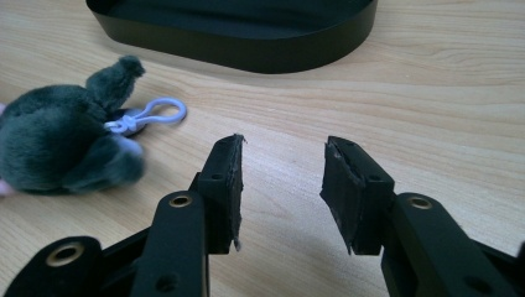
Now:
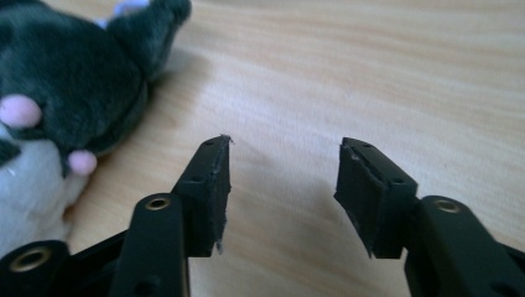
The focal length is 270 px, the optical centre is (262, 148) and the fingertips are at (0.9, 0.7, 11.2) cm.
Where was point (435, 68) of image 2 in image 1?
[445, 135]
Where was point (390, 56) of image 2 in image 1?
[402, 125]
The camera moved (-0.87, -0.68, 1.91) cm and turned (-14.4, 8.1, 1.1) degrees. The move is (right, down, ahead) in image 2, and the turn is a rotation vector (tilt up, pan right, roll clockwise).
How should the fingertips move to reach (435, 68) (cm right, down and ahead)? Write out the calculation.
In image 1: (445, 135)
Lens distortion: small
Without the rotation = (445, 135) rotated by (14.4, -8.1, -1.1) degrees = (399, 65)
Disparity in x = 399 - 435 = -36 px
Pixels from centre = 399 - 262 = 137 px
Depth = (focal length · move right - pixels from centre · move ahead) / disparity = (270 · (-0.87) - 137 · 1.91) / (-36) = (-234.9 - 261.67) / (-36) = -496.57 / (-36) = 13.8 cm
Right of the camera = (x - centre x) · depth / focal length = (435 - 262) · 13.8 / 270 = 8.8 cm
Down from the camera = (y - centre y) · depth / focal length = (68 - 148) · 13.8 / 270 = -4.1 cm
From the fingertips = (right, down, depth) - fingertips = (8.8, -4.1, 13.8) - (0.9, 0.7, 11.2) = (7.9, -4.8, 2.6) cm
Would the fingertips close on that exact spot? no
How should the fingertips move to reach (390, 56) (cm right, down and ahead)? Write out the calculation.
In image 1: (402, 125)
Lens distortion: small
Without the rotation = (402, 125) rotated by (14.4, -8.1, -1.1) degrees = (361, 55)
Disparity in x = 361 - 390 = -29 px
Pixels from centre = 361 - 262 = 99 px
Depth = (focal length · move right - pixels from centre · move ahead) / disparity = (270 · (-0.87) - 99 · 1.91) / (-29) = (-234.9 - 189.09) / (-29) = -423.99 / (-29) = 14.6 cm
Right of the camera = (x - centre x) · depth / focal length = (390 - 262) · 14.6 / 270 = 6.9 cm
Down from the camera = (y - centre y) · depth / focal length = (56 - 148) · 14.6 / 270 = -5.0 cm
From the fingertips = (right, down, depth) - fingertips = (6.9, -5.0, 14.6) - (0.9, 0.7, 11.2) = (6.0, -5.7, 3.4) cm
Would the fingertips close on that exact spot? no
